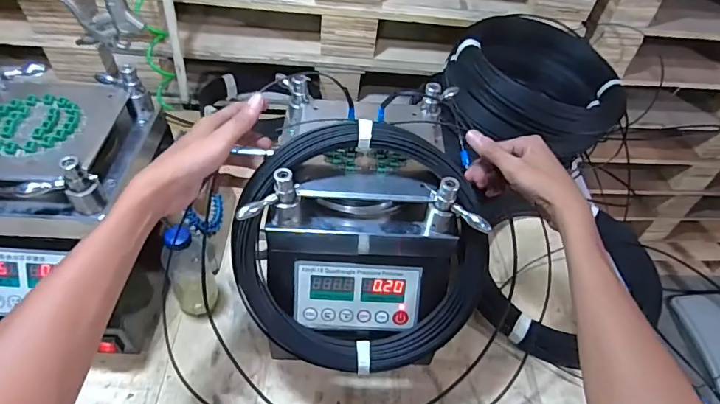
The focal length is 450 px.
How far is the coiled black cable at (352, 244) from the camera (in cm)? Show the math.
Edges: (230, 245), (489, 245)
True span ≈ 29.2 cm
Span in pixels = 489 - 230 = 259 px
Distance from the camera = focal length · true span / span in pixels = 450 · 29.2 / 259 = 50.7 cm
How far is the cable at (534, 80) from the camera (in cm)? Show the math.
Edges: (451, 51), (621, 119)
True span ≈ 33.7 cm
Span in pixels = √((621 - 451)² + (119 - 51)²) = 183 px
Distance from the camera = focal length · true span / span in pixels = 450 · 33.7 / 183 = 82.9 cm
